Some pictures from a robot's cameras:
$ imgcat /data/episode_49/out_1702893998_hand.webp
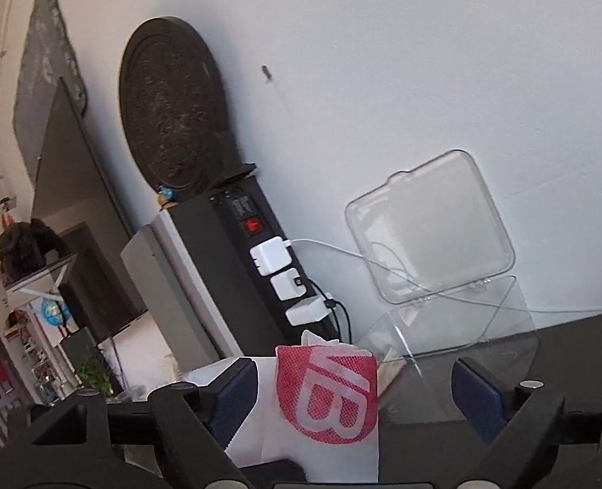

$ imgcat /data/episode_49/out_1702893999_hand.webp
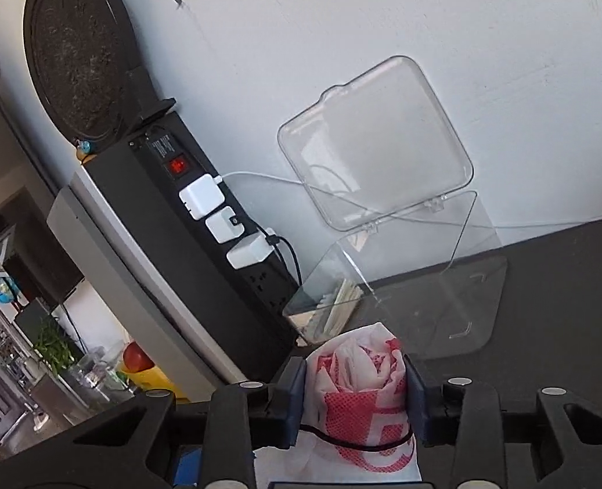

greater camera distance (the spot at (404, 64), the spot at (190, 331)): spot at (190, 331)
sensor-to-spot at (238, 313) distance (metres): 0.685
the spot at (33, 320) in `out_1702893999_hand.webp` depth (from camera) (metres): 1.952
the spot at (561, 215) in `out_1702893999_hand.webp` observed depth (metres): 0.457
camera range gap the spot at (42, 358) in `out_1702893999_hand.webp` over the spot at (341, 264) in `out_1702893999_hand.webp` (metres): 1.271
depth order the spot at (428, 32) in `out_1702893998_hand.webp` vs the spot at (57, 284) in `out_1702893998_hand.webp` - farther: spot at (57, 284) in `out_1702893998_hand.webp`
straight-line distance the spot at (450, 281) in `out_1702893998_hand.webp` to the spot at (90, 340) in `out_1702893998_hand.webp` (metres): 2.250
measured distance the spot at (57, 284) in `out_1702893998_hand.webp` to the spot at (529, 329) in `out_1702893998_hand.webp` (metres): 2.510
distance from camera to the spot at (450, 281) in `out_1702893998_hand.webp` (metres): 0.641
